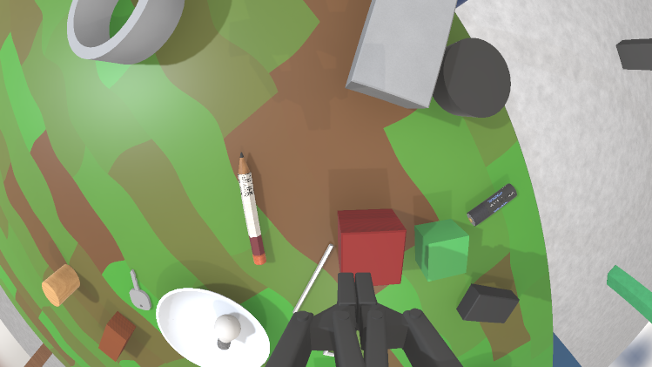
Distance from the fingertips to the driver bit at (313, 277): 111 millimetres.
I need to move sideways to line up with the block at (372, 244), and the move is 16 millimetres right.
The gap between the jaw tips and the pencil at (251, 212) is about 111 millimetres.
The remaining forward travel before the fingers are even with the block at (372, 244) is 53 millimetres.
